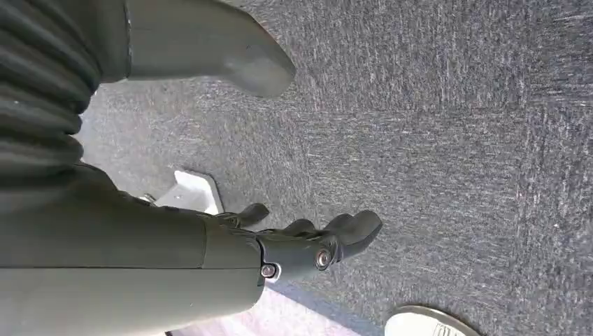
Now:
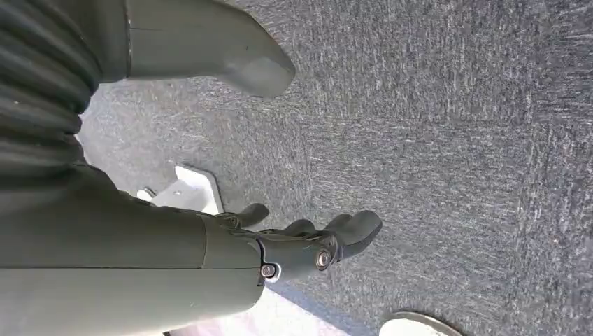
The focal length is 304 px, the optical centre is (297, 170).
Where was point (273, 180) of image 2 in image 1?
[272, 179]
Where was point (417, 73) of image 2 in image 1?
[410, 64]
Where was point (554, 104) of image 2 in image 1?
[548, 87]
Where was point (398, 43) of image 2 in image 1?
[390, 35]
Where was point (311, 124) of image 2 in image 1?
[307, 121]
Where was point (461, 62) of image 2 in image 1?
[453, 50]
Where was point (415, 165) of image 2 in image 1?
[412, 156]
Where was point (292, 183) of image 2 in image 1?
[291, 181]
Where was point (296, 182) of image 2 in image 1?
[295, 180]
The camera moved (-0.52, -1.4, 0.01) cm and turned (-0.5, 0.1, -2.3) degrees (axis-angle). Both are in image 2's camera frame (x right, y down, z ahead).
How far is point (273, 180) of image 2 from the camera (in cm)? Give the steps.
In image 1: (272, 179)
Lens distortion: small
Without the rotation = (272, 179) rotated by (0.5, -0.1, 2.3) degrees = (271, 175)
Parallax in y = 175 - 180 = -5 px, too small to triangulate
Estimated depth ~ 94.6 cm
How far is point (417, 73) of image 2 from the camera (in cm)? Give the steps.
In image 1: (410, 64)
Lens distortion: small
Without the rotation = (410, 64) rotated by (0.5, -0.1, 2.3) degrees = (414, 66)
Parallax in y = 66 - 73 = -7 px, too small to triangulate
Estimated depth ~ 54.9 cm
